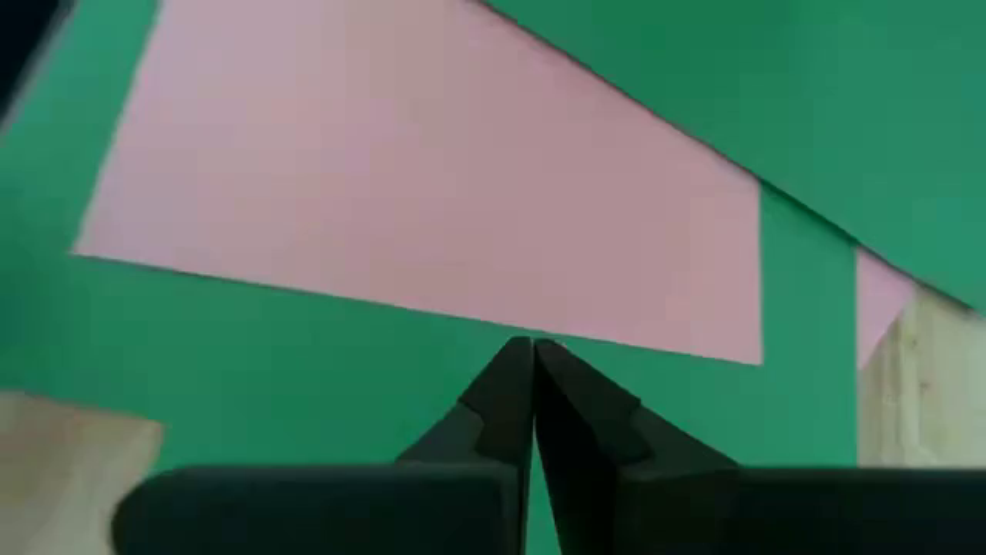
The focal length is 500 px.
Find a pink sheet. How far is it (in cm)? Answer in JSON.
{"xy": [372, 153], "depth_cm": 17.1}
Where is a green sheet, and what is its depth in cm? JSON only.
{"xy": [829, 87], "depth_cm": 21.7}
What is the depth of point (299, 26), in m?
0.18
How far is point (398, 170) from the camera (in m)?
0.17
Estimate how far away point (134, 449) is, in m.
0.14
